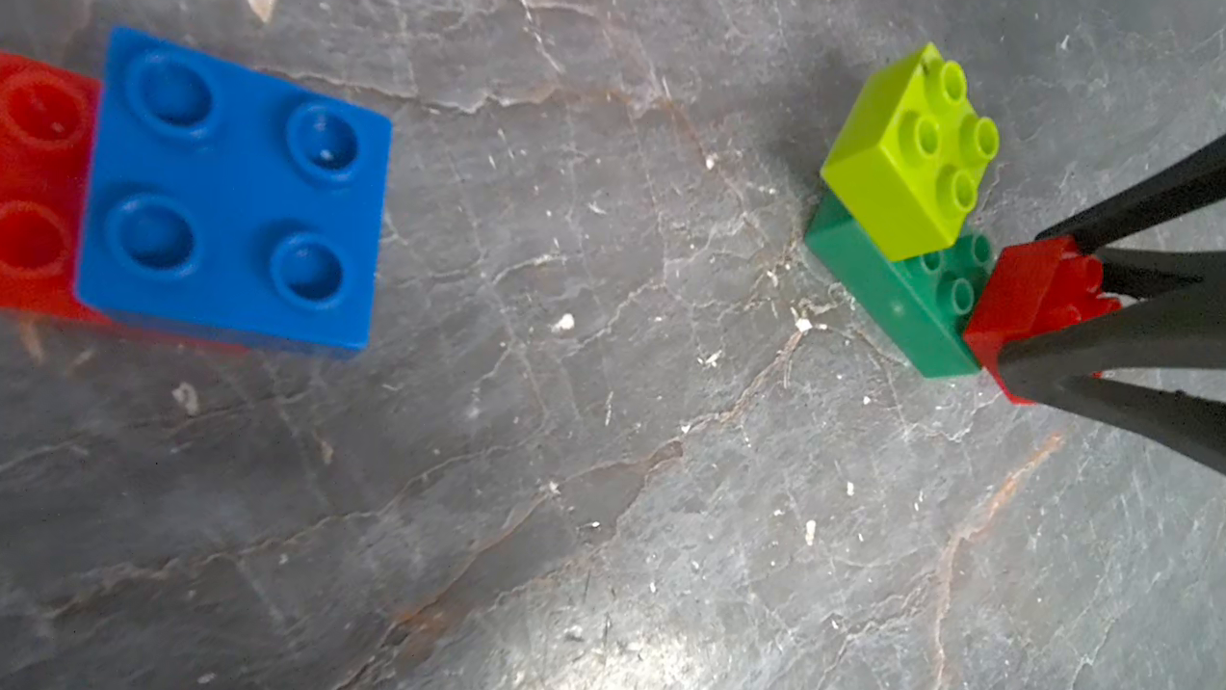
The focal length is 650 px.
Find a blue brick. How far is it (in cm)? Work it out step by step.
Pixel: (233, 190)
Edge pixels: (218, 338), (254, 71)
Apparent size = sqrt((254 - 218)^2 + (338 - 71)^2) = 269 px
Real size ≈ 3.3 cm
Depth = focal length * real size / apparent size = 650 * 3.3 / 269 = 8.0 cm
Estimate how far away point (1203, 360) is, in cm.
13.1
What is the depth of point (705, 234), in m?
0.17
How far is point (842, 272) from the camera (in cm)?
18.4
